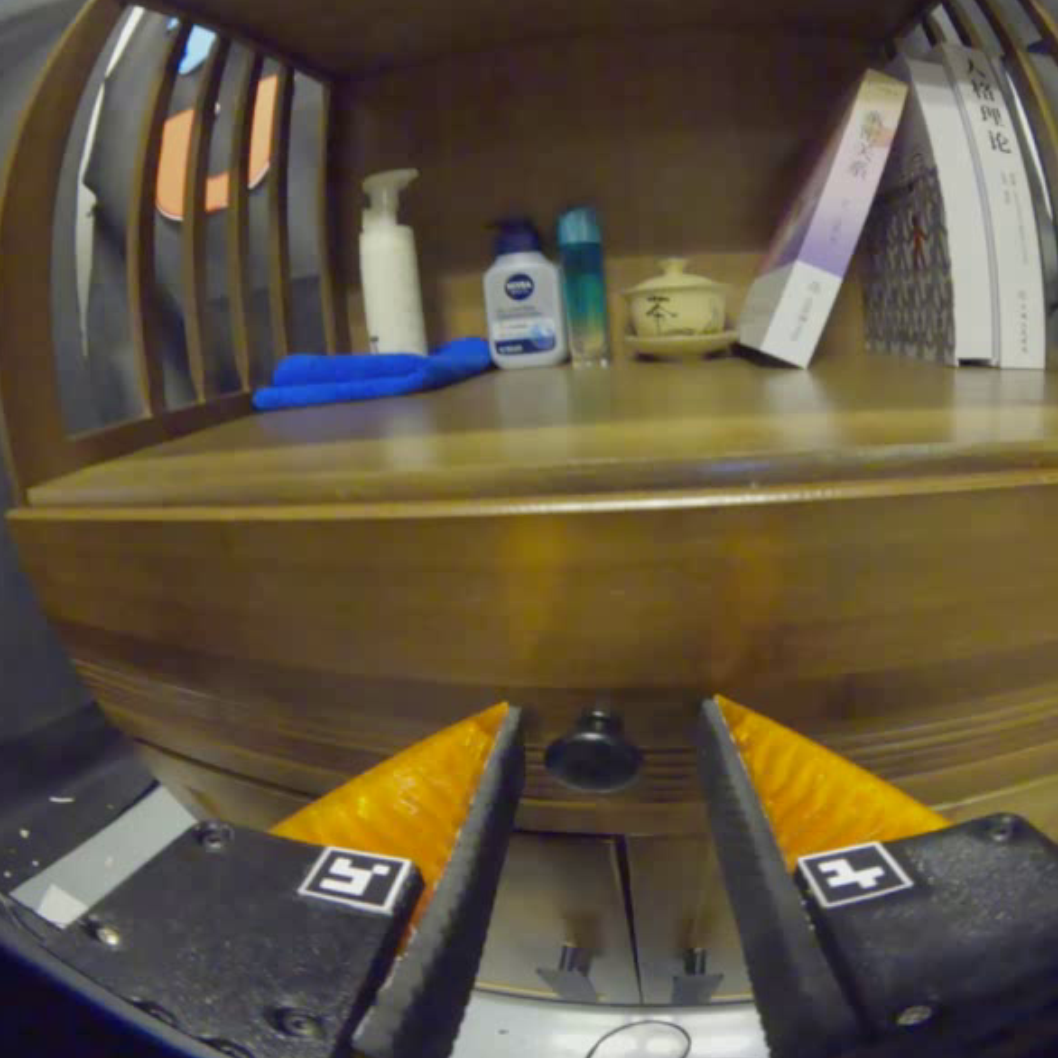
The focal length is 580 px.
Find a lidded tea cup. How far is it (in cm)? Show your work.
Location: (679, 306)
Opposite edges: (627, 312), (726, 307)
Apparent size = √((726 - 627)² + (312 - 307)²) = 99 px
True size ≈ 7.1 cm
Distance from the camera = focal length × true size / apparent size = 580 × 7.1 / 99 = 41.6 cm
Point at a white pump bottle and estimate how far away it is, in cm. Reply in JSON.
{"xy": [390, 266], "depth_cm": 39.1}
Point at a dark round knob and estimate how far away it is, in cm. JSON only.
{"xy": [594, 753], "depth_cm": 13.0}
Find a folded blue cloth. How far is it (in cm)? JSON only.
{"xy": [371, 374], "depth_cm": 34.9}
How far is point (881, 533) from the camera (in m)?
0.129
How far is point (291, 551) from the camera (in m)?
0.141
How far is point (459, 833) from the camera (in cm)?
8.2
